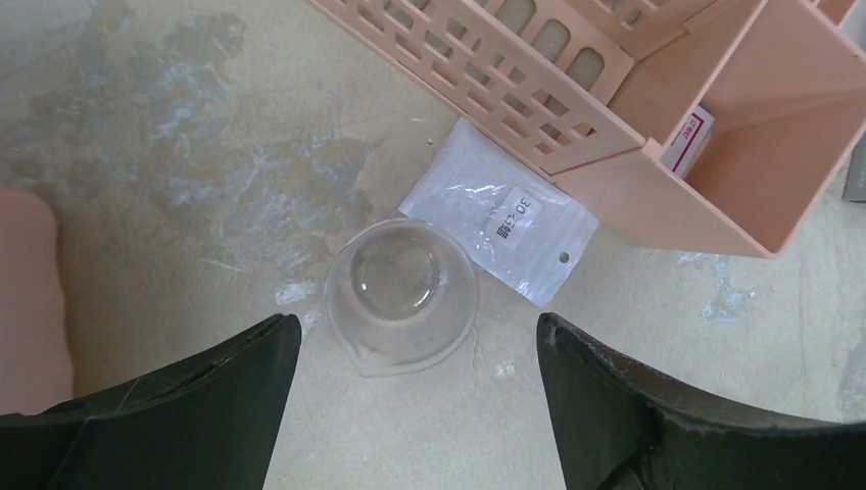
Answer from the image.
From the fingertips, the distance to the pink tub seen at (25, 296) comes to 159 millimetres.
